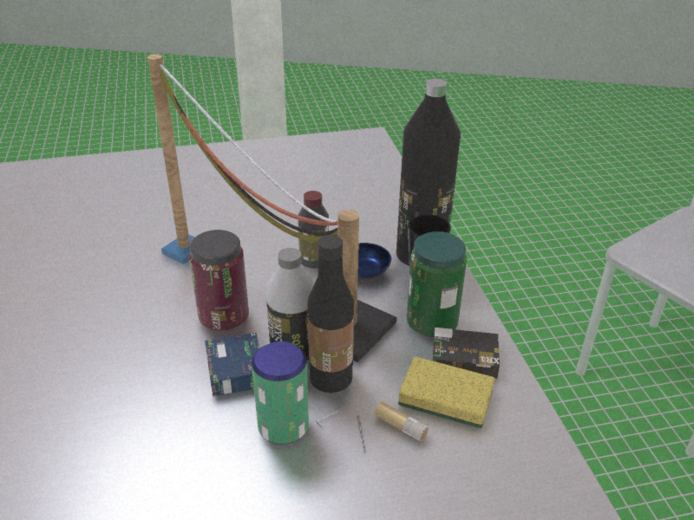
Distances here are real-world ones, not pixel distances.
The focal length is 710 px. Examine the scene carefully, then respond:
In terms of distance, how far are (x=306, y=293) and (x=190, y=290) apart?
289 mm

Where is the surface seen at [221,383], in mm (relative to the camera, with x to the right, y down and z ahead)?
(-168, 165, 951)

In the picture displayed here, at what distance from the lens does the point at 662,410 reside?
6.849 ft

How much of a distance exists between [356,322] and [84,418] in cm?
39.7

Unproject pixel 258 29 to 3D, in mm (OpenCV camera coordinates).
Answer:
(-268, -700, 2161)

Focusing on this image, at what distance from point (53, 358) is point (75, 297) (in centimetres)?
13.7

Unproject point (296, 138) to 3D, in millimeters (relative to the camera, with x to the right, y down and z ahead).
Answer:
(-113, -271, 1578)

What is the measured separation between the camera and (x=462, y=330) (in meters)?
1.03

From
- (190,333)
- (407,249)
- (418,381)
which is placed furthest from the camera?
(407,249)

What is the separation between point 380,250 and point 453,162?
204 millimetres

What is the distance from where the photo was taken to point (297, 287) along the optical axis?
3.042 ft

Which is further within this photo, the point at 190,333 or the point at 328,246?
the point at 190,333

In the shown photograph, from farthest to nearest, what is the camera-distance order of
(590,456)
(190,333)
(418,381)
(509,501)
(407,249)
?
(590,456) > (407,249) > (190,333) > (418,381) > (509,501)

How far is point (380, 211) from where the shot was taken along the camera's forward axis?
1338mm

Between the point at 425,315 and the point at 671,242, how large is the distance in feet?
4.06

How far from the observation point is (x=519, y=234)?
281.7cm

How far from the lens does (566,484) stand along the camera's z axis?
0.85 meters

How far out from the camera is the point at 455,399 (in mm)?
927

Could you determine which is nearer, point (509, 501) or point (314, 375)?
point (509, 501)

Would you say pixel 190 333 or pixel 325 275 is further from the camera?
pixel 190 333

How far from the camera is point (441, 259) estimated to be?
97.5 centimetres

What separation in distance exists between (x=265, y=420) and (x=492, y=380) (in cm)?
30.8

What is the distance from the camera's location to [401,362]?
1.02 m
